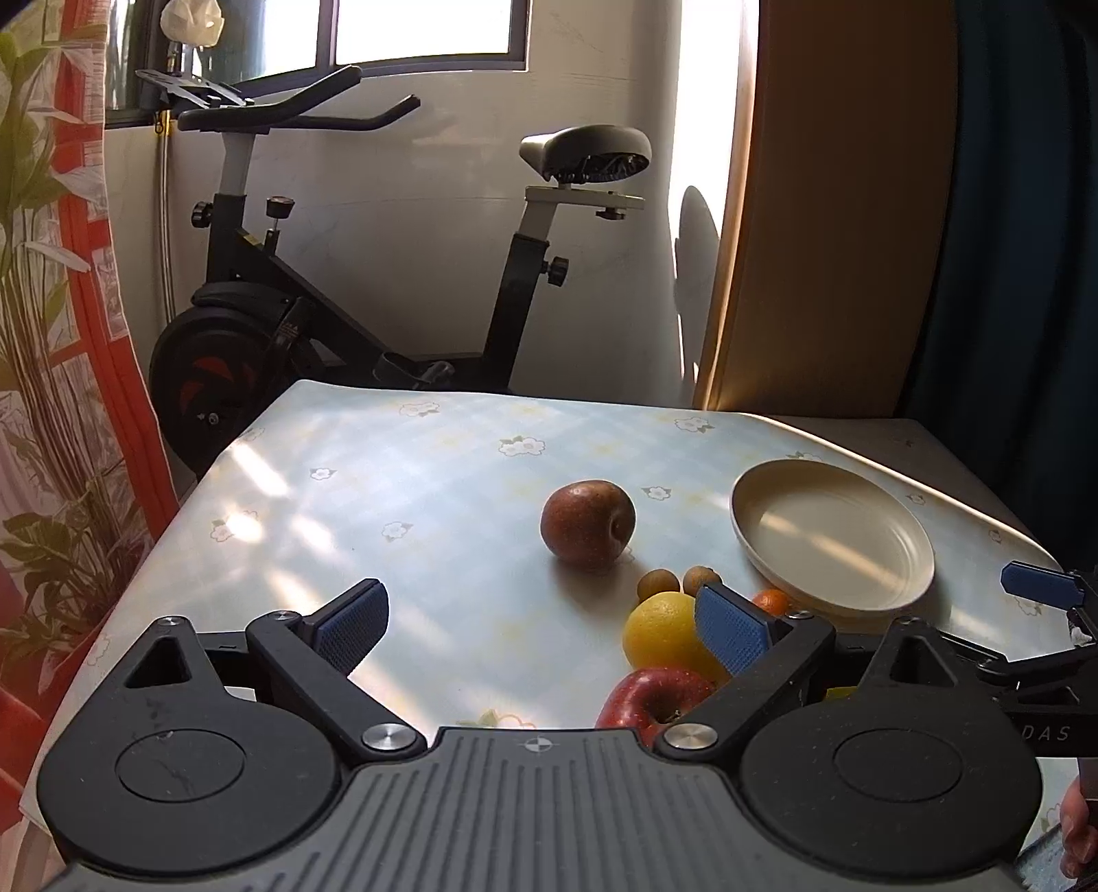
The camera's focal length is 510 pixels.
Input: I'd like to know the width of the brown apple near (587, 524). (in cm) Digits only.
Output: 6.4
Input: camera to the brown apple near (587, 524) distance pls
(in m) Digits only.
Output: 0.328
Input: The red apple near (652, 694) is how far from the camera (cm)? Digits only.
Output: 21.3
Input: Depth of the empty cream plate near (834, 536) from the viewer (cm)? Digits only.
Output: 38.6
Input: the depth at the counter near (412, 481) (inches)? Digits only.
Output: 17.1
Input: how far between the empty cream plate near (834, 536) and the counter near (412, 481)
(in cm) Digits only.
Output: 37.0
